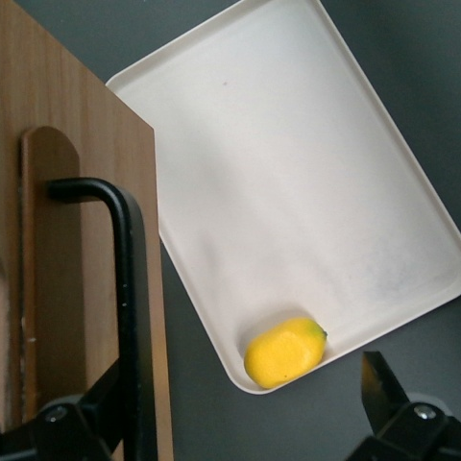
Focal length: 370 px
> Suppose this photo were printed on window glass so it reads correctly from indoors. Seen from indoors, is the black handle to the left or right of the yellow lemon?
Left.
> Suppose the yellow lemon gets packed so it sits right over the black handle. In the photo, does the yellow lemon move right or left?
Left.
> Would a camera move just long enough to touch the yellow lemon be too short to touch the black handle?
No.
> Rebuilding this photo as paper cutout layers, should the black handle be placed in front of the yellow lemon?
Yes.
